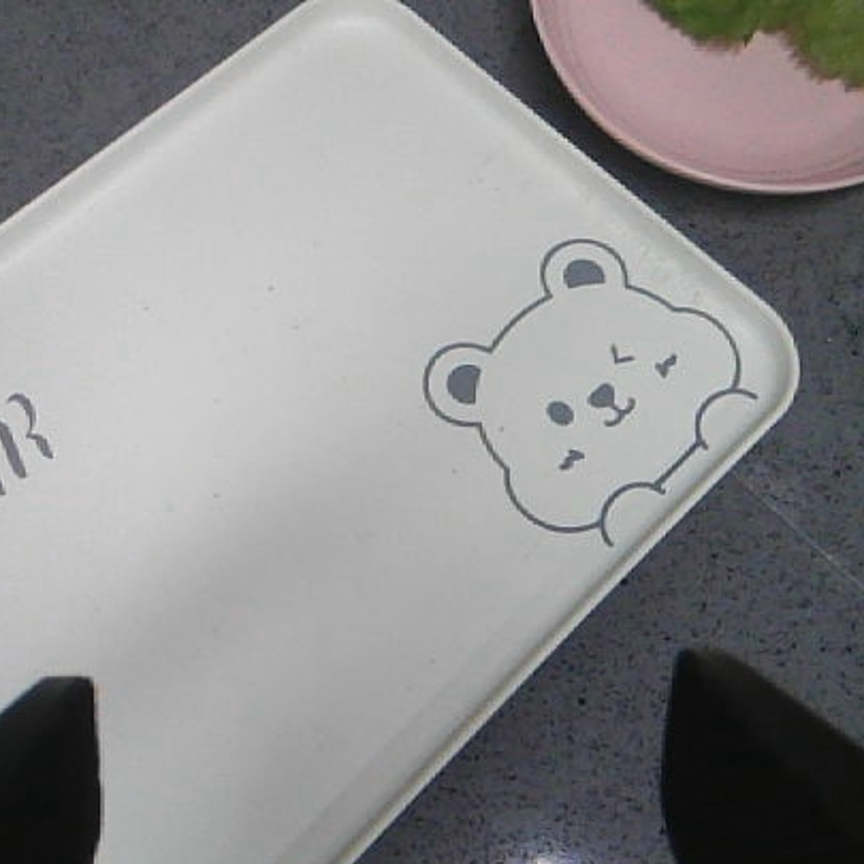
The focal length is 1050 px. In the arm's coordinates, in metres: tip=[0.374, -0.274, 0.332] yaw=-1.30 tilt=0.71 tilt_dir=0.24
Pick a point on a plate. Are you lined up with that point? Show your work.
Plate: at (739, 118)
Where the gripper would land if it went straight down: (339, 797)
Gap right in the picture ≈ 0.169 m
Gap up in the picture ≈ 0.279 m
Picture right, in the arm's axes = (cos(yaw), sin(yaw)) = (cos(-1.30), sin(-1.30)) = (0.267, -0.964)
Picture up, in the arm's axes = (-sin(yaw), cos(yaw)) = (0.964, 0.267)
Move = gap right · picture right + gap up · picture up = 0.169 · (0.267, -0.964) + 0.279 · (0.964, 0.267) = (0.314, -0.088) m
New position = tip + move = (0.374, -0.274) + (0.314, -0.088) = (0.688, -0.362) m
Length of the move = √(0.314² + (-0.088)²) = 0.326 m
Lined up (within 0.02 m)? 0.326 ≥ 0.02, so no
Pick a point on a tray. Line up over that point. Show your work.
Tray: at (299, 417)
Where the gripper would land if it went straight down: (339, 797)
Gap right in the picture ≈ -0.016 m
Gap up in the picture ≈ 0.139 m
Picture right, in the arm's axes = (cos(yaw), sin(yaw)) = (cos(-1.30), sin(-1.30)) = (0.267, -0.964)
Picture up, in the arm's axes = (-sin(yaw), cos(yaw)) = (0.964, 0.267)
Move = gap right · picture right + gap up · picture up = -0.016 · (0.267, -0.964) + 0.139 · (0.964, 0.267) = (0.130, 0.053) m
New position = tip + move = (0.374, -0.274) + (0.130, 0.053) = (0.504, -0.221) m
Length of the move = √(0.130² + 0.053²) = 0.140 m
Already lined up (within 0.02 m)? 0.140 ≥ 0.02, so no
